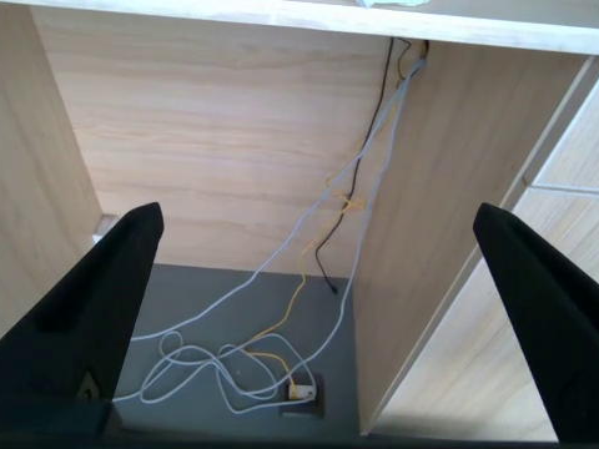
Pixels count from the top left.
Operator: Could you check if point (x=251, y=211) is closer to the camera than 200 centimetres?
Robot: yes
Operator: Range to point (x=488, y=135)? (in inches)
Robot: around 19.5 inches
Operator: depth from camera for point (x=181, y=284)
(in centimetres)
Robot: around 118.5 centimetres
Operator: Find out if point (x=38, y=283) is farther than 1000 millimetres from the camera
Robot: no
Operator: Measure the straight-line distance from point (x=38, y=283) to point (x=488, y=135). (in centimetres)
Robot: around 85.0 centimetres
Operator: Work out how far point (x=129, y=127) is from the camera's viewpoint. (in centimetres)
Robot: around 92.3 centimetres
